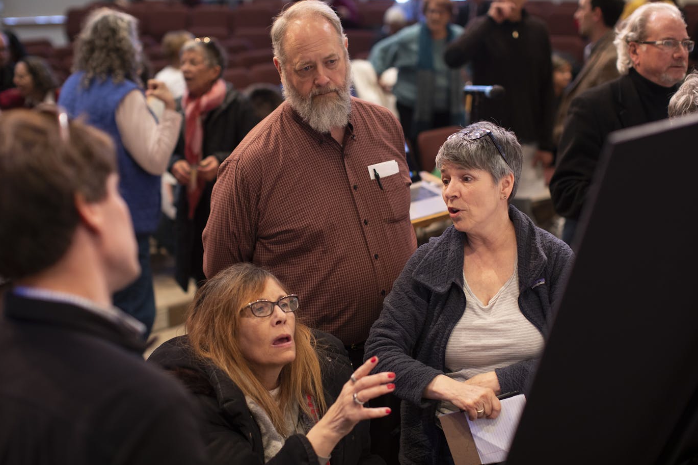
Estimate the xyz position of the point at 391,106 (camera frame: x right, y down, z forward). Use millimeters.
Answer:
(326, -979, 5541)

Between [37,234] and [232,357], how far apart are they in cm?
100

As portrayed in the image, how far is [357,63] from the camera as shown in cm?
538

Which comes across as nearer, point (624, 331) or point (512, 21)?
point (624, 331)

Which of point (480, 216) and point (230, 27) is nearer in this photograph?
point (480, 216)

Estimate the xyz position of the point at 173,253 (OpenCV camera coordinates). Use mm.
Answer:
(-1171, 138, 4769)

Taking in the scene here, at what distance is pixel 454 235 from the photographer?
6.35 ft

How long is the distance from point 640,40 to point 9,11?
12550 millimetres

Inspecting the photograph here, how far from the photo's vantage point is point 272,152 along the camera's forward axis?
7.14ft

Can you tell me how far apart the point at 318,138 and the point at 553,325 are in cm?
155

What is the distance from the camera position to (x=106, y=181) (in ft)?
2.81

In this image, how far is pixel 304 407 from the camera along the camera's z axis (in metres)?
1.79

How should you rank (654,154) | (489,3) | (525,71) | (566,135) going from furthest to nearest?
(489,3) > (525,71) > (566,135) > (654,154)

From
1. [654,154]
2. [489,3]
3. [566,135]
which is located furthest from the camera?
[489,3]

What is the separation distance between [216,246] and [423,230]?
1.46 meters

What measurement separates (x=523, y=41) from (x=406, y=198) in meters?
2.21

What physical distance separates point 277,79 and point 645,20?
4.92 m

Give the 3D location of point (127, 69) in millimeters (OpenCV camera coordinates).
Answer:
(-980, -723, 3164)

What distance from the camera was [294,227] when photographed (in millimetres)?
2133

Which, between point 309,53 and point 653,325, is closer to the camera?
point 653,325

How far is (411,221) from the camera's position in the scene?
2661 millimetres

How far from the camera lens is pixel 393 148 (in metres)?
2.39

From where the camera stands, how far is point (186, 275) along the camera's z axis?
374 centimetres
